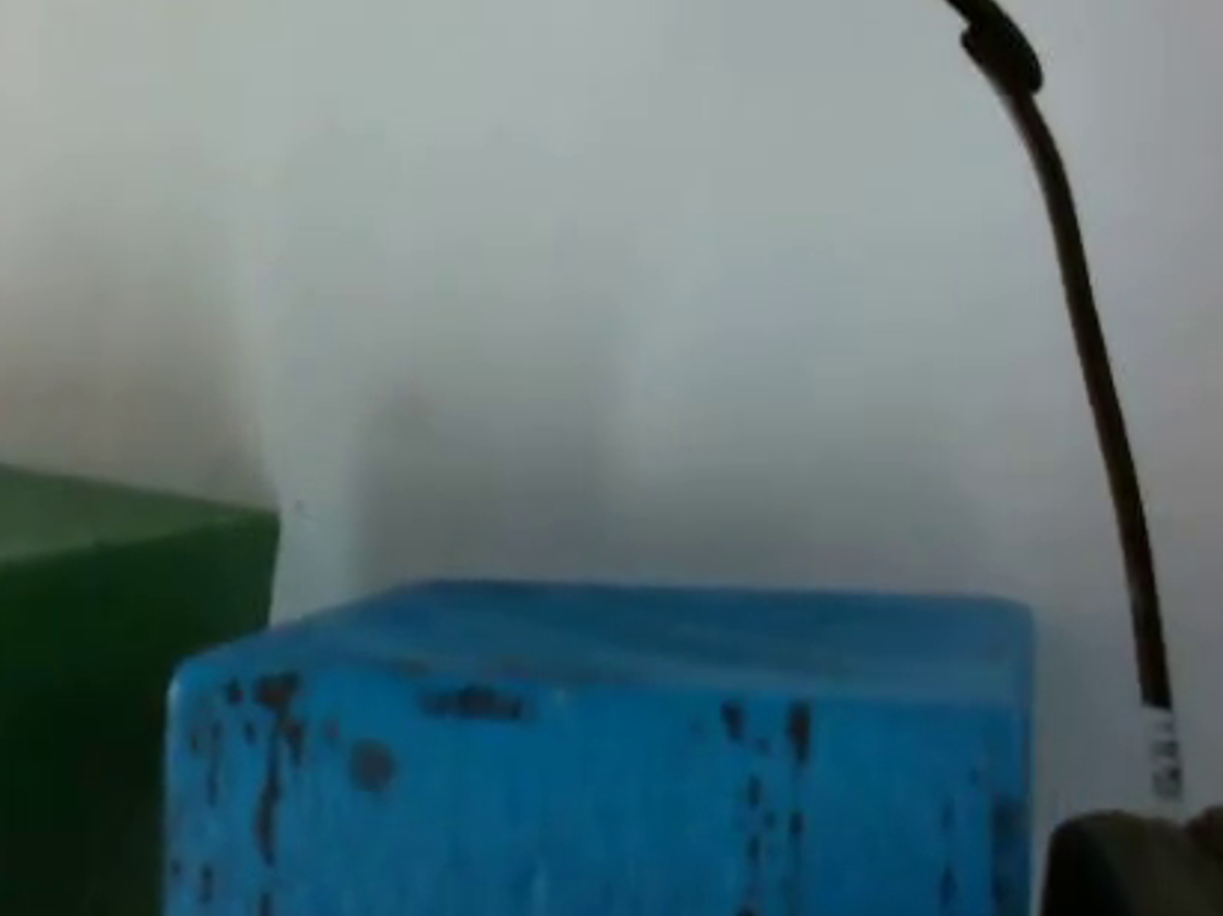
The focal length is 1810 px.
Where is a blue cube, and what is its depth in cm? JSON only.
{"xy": [525, 849], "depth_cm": 9.9}
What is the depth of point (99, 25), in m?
0.166
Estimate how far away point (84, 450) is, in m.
0.167
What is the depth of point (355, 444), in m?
0.159
